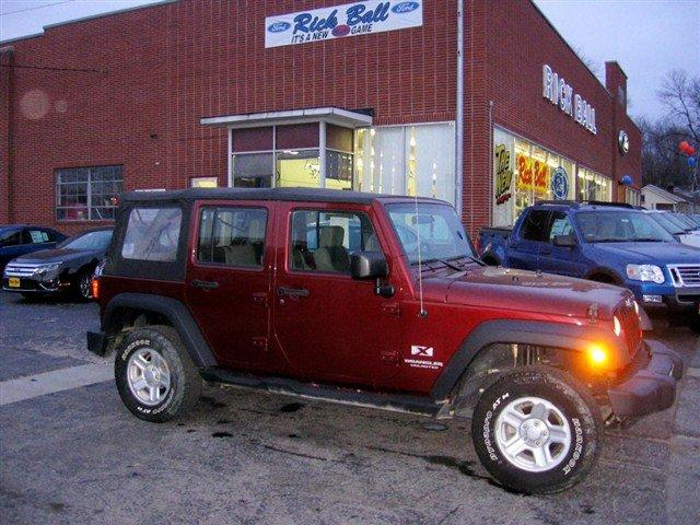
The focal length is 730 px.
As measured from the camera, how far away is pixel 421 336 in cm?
479

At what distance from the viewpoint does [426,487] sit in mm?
4520

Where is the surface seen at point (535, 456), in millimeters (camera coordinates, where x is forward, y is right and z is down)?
(4406, 1120, 1173)

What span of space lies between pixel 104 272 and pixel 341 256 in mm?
2336

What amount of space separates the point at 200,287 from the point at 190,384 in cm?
79

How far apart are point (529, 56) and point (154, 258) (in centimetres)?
1764

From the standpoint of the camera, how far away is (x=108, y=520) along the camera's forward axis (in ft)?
13.2

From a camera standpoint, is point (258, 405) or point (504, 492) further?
point (258, 405)

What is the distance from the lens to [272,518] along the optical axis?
404cm

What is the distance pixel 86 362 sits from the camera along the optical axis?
8.27 meters

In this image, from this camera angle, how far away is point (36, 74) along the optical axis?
24844 mm

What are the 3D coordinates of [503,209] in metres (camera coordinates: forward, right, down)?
(18.84, 3.97, -1.37)

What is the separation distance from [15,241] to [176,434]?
12.9 metres

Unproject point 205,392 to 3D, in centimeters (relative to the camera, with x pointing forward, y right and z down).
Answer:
(693, -138, 123)

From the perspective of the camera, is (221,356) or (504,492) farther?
(221,356)

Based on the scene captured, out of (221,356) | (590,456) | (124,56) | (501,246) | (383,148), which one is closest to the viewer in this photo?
(590,456)

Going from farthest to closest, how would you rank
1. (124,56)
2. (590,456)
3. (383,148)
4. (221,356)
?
1. (124,56)
2. (383,148)
3. (221,356)
4. (590,456)

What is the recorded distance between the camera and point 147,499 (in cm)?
432

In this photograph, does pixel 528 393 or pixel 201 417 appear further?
pixel 201 417

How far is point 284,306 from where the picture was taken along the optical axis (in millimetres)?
5297

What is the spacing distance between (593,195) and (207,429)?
1151 inches

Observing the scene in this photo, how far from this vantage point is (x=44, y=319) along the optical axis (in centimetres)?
1152

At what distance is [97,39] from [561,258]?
18.4 meters
